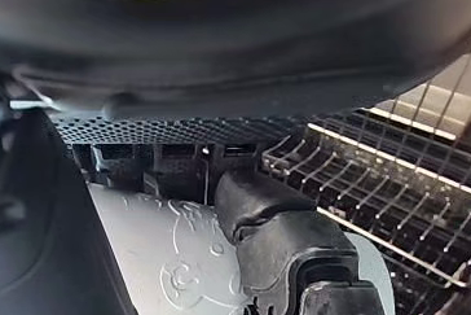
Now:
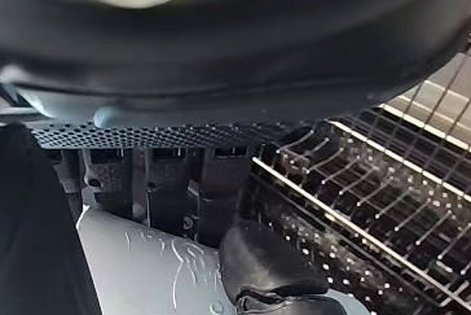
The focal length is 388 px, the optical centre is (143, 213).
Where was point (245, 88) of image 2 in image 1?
on the gripper
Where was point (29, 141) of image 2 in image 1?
on the gripper
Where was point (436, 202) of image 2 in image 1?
[413, 187]
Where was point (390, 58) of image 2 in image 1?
on the gripper
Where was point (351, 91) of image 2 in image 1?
on the gripper
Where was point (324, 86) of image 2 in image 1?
on the gripper
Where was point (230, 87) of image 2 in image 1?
on the gripper
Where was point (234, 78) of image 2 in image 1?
on the gripper
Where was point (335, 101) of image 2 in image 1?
on the gripper
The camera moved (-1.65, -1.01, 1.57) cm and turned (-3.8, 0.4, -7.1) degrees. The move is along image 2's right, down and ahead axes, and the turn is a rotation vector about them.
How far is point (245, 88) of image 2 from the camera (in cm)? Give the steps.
In image 1: it moves with the camera, so can't triangulate
Depth ~ 5.4 cm
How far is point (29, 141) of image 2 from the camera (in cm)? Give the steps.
In image 1: it moves with the camera, so can't triangulate
Depth ~ 6.2 cm
